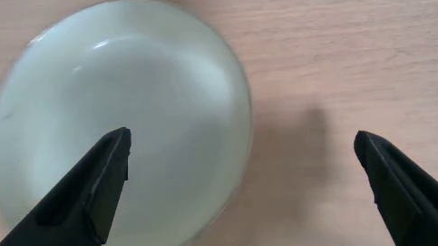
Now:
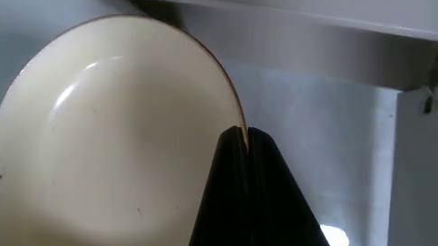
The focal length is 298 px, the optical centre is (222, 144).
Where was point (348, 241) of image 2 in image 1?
out of view
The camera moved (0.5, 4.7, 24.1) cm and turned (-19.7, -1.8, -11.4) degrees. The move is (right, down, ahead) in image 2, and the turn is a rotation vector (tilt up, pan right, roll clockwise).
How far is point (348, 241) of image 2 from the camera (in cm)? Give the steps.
Same point in image 1: out of view, so can't triangulate
Depth by eye ≈ 68.5 cm
